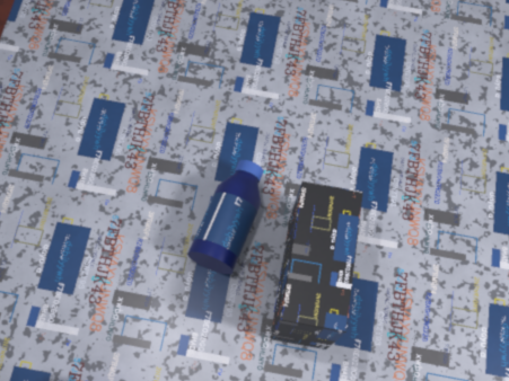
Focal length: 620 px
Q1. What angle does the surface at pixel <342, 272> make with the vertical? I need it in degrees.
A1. 90 degrees

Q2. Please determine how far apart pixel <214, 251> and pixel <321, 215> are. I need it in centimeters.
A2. 11.6 cm

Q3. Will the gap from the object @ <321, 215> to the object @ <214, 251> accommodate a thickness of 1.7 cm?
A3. yes

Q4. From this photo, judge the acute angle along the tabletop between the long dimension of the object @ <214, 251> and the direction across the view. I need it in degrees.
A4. 69 degrees

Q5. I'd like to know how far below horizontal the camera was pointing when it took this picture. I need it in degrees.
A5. 66 degrees

